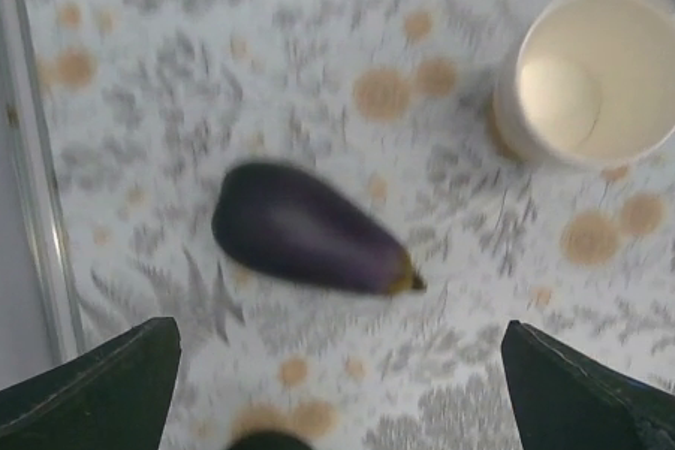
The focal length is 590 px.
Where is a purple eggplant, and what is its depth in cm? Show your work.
Location: (283, 223)
Edge pixels: (218, 201), (410, 260)
Span in the image = √((410 - 218)² + (260 - 201)²) = 201 px
Physical span ≈ 12.8 cm
Distance = focal length · physical span / span in the image = 590 · 12.8 / 201 = 37.6 cm
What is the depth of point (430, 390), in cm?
43.2
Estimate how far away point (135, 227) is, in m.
0.43
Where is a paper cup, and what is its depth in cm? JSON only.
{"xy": [594, 85], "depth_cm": 36.2}
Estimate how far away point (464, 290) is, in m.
0.43
